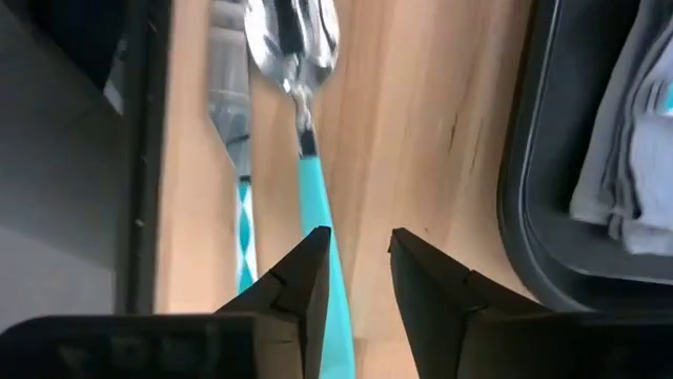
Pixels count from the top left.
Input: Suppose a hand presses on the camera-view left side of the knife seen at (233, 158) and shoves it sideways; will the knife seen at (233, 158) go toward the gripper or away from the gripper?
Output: toward the gripper
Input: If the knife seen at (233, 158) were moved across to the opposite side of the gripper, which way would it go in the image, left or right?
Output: right
